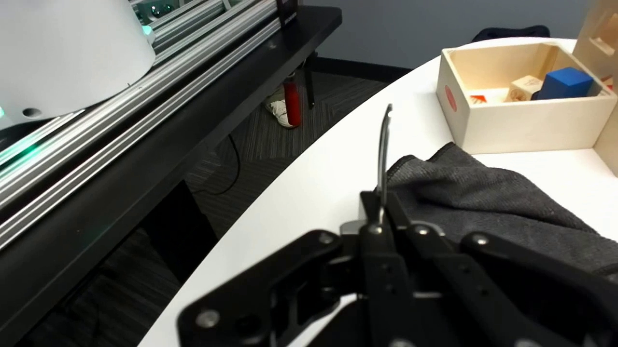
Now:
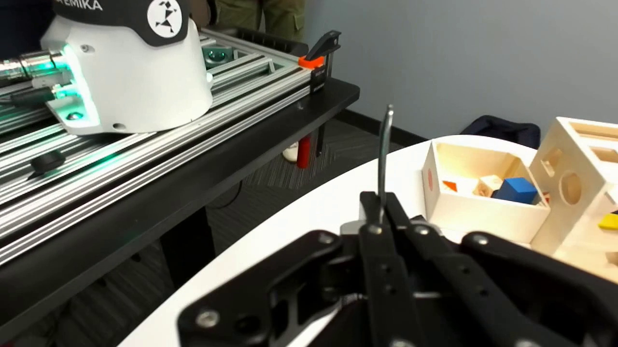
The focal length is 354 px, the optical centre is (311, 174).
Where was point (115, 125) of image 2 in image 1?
[26, 112]
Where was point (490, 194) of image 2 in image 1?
[530, 99]
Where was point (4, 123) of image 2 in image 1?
out of view
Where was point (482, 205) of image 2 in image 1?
[523, 111]
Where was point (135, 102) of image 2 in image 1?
[41, 72]
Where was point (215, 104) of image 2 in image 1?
[159, 60]
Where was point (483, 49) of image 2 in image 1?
out of view
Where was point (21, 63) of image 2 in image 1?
out of view
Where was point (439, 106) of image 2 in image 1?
[432, 31]
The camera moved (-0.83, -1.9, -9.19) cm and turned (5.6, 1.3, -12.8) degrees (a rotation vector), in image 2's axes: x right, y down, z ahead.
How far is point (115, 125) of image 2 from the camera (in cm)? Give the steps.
Match in image 1: (26, 112)
Lens distortion: small
Without the rotation = (26, 112) rotated by (-5.6, -1.3, 12.8) degrees = (36, 84)
Parallax in x = 36 - 115 = -79 px
Pixels from centre = 36 - 311 = -275 px
Depth = (focal length · move right - pixels from centre · move ahead) / parallax = (354 · (-0.83) - (-275) · (-9.19)) / (-79) = (-293.82 - 2527.25) / (-79) = -2821.07 / (-79) = 35.7 cm
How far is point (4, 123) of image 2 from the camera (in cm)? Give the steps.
Match in image 1: out of view, so can't triangulate
Depth ≈ 36.9 cm
